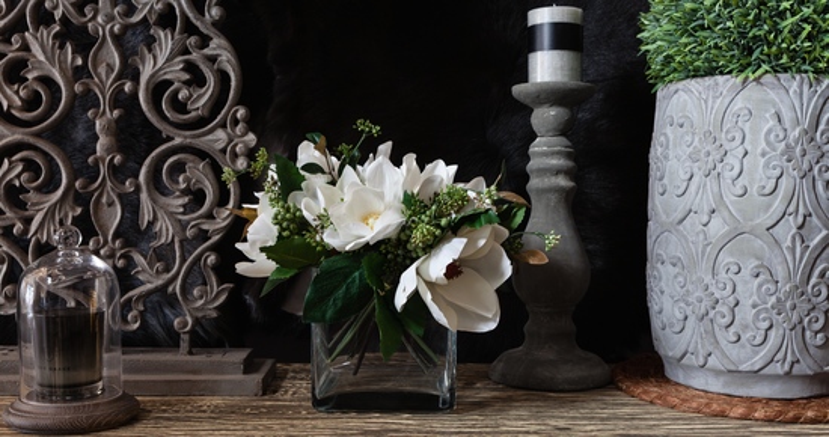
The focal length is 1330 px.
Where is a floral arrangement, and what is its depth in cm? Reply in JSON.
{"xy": [382, 238], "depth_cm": 128.1}
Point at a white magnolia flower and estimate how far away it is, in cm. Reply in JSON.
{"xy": [460, 279], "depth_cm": 130.1}
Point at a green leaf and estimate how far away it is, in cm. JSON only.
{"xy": [336, 290], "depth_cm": 129.1}
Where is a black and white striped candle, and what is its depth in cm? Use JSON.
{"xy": [555, 44], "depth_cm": 144.1}
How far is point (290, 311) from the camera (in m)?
1.589
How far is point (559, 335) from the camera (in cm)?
145.2
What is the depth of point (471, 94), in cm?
158.8
